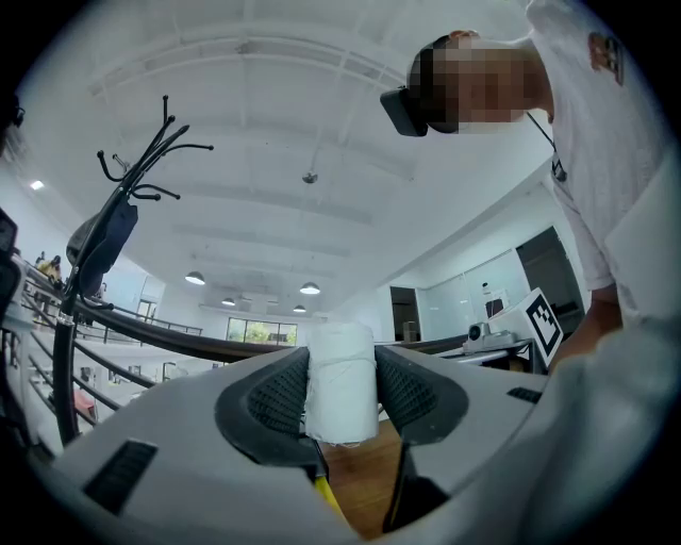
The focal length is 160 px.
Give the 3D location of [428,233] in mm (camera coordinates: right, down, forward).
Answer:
(1458, -654, 2437)

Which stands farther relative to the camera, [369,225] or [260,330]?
[260,330]

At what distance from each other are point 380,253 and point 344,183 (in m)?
1.798

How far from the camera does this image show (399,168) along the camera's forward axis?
2.703m

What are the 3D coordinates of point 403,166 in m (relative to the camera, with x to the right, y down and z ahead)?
(1.220, -2.060, 2.652)

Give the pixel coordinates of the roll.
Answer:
[342,396]

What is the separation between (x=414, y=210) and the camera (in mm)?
2759

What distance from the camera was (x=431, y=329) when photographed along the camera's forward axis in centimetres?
430.4

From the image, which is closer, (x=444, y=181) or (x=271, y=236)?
(x=444, y=181)

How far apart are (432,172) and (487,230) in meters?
2.075

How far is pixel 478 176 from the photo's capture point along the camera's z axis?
1.564m

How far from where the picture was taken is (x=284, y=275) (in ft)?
19.827

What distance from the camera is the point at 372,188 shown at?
3185 millimetres

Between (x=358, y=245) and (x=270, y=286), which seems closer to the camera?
(x=358, y=245)

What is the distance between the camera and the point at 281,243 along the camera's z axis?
4.771m

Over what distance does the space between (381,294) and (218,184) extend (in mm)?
4821

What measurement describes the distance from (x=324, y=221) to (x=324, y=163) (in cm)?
159.7

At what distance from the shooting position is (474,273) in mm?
3399
